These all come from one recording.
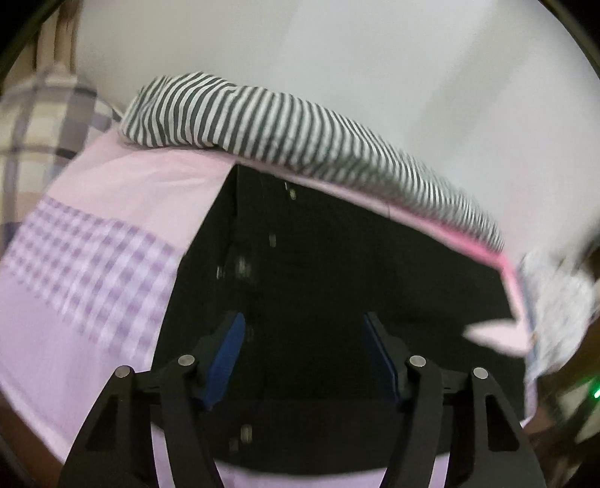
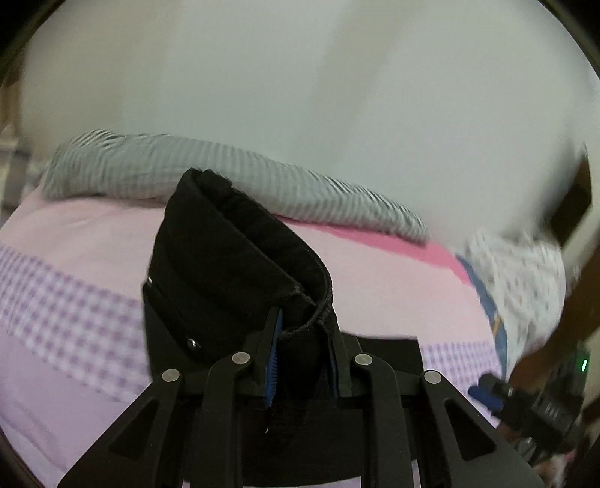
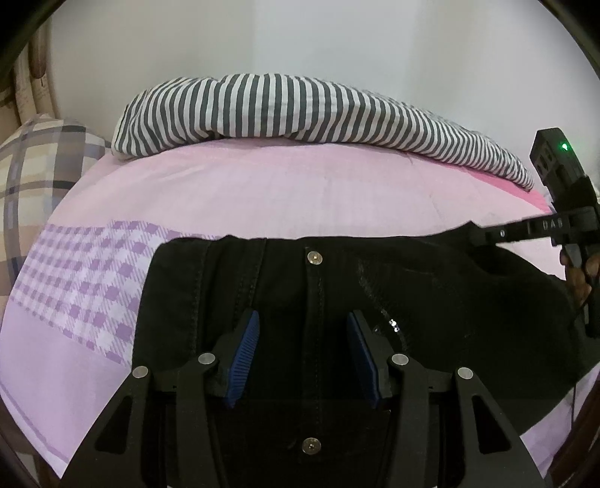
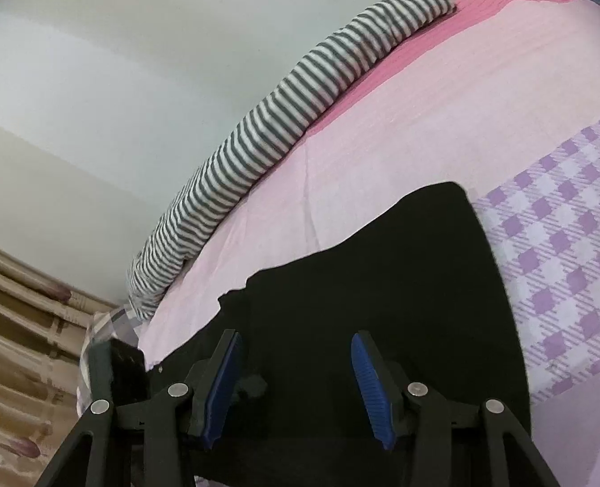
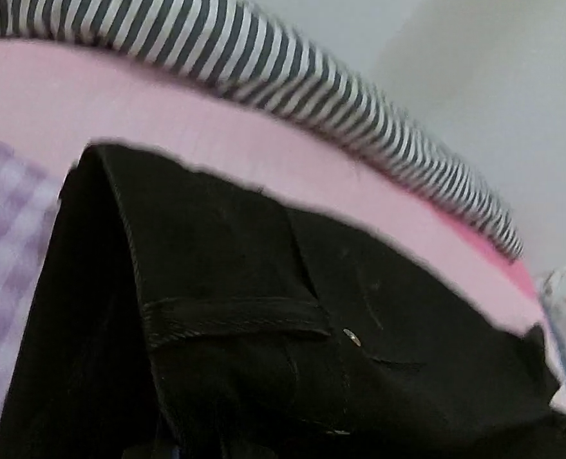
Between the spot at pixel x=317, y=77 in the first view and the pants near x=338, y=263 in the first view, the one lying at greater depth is the spot at pixel x=317, y=77 in the first view.
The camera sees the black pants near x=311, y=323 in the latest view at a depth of 11.1 centimetres.
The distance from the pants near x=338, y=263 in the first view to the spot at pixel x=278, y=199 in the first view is 11.6 centimetres.
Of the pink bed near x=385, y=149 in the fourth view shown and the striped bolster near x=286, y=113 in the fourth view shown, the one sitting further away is the striped bolster.
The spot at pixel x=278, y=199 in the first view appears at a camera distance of 30.8 centimetres.
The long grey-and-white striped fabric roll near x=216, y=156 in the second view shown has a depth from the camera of 37.9 centimetres.
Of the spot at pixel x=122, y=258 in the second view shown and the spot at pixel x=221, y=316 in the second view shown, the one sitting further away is the spot at pixel x=122, y=258 in the second view shown.
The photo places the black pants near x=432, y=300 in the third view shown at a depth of 13.2 centimetres.
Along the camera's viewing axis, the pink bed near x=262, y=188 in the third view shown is 24.7 centimetres out.
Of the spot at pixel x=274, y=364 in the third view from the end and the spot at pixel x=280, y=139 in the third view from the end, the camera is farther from the spot at pixel x=280, y=139 in the third view from the end.
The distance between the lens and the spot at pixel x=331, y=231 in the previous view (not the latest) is 26.3 centimetres.
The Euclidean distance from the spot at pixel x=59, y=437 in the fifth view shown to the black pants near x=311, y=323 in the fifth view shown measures 9.8 centimetres.
